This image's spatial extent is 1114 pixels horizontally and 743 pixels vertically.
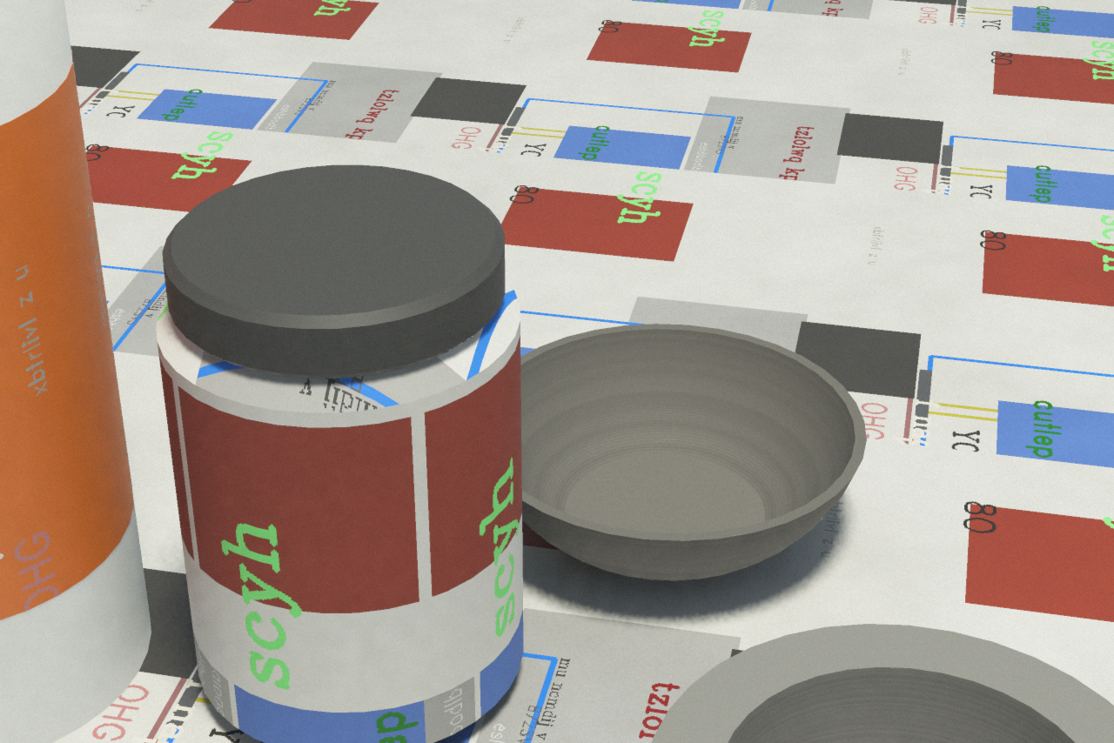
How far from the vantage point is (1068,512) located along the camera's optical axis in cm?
53.8

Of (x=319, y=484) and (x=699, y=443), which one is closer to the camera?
(x=319, y=484)

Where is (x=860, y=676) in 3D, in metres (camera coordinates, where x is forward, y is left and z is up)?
(0.409, -0.064, -0.064)

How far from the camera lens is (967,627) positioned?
0.49 m

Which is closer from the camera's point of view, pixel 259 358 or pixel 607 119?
pixel 259 358

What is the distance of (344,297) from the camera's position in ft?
1.30

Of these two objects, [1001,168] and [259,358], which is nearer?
[259,358]

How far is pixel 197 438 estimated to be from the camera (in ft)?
1.35

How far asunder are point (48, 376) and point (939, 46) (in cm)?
51.1

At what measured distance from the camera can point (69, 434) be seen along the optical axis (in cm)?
42.8

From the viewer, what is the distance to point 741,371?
21.83 inches

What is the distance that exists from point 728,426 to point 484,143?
0.747ft

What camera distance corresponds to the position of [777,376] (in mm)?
548

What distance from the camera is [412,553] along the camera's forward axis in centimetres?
41.9

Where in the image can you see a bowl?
(681, 448)

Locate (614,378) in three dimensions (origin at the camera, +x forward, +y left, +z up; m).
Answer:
(0.558, -0.016, -0.002)

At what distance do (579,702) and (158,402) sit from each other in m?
0.18

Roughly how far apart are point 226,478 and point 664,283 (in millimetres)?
265
